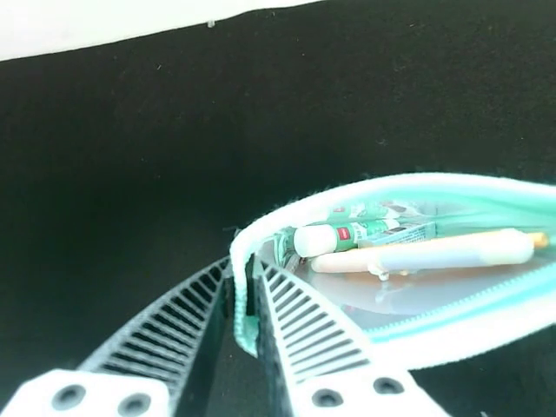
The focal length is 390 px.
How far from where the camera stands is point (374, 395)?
2.96 inches

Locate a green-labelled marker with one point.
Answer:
(364,234)

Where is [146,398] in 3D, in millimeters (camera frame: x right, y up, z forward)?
(-25, -36, 76)

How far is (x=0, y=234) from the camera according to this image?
0.352 metres

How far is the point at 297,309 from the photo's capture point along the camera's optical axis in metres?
0.105

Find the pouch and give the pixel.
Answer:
(408, 322)

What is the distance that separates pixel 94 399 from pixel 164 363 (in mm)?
21

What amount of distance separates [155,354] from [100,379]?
18 mm

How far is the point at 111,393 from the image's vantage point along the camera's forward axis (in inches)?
2.95

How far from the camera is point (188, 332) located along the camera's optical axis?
0.103 m

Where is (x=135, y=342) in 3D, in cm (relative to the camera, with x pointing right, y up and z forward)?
(-3.4, -3.1, 9.4)

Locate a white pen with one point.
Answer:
(426, 251)

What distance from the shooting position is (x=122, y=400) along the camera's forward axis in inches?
2.91

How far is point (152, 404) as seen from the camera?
7.5 cm

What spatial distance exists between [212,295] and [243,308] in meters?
0.018

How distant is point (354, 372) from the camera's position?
8.1 cm

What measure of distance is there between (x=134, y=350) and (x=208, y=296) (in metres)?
0.030
